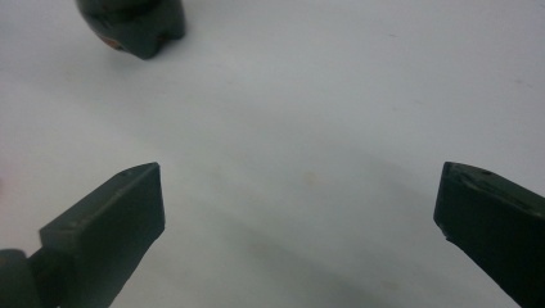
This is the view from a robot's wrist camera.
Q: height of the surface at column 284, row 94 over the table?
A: about 0.000 metres
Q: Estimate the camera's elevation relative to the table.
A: about 0.132 metres
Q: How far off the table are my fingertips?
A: about 0.029 metres
